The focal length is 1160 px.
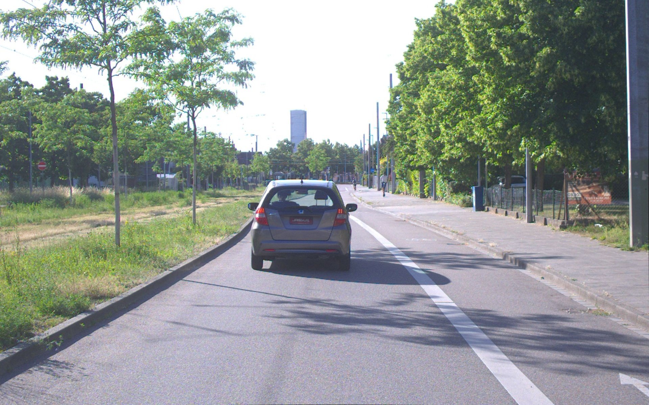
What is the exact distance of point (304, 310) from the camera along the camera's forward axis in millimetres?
13994

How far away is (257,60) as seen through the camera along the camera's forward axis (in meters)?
29.2

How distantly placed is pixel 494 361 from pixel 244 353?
223cm

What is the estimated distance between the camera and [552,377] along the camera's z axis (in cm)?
945

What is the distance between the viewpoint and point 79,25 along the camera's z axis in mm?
19001

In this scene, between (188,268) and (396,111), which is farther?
(396,111)

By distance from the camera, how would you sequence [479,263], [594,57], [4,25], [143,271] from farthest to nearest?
1. [594,57]
2. [479,263]
3. [4,25]
4. [143,271]

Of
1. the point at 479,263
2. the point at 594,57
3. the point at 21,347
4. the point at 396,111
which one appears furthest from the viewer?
the point at 396,111

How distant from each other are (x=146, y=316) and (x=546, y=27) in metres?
18.4

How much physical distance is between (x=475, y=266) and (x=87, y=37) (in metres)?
7.84

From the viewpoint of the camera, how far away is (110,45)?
1838 centimetres

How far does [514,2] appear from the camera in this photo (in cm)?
2944

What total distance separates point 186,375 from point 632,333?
5407mm

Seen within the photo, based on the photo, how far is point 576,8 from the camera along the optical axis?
2929 centimetres

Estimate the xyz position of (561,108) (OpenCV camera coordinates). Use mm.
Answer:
(5995, -2243, 29005)

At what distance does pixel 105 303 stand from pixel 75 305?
1336 mm

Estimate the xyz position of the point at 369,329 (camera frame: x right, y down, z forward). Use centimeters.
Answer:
(50, 138, 1230)

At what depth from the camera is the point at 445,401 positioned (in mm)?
8376

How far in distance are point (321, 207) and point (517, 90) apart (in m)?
13.8

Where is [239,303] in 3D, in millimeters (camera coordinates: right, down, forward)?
(-1050, 1329, 14680)

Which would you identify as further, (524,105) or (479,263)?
(524,105)

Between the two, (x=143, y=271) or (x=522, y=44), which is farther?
(x=522, y=44)

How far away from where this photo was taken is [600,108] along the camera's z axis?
29.3 meters
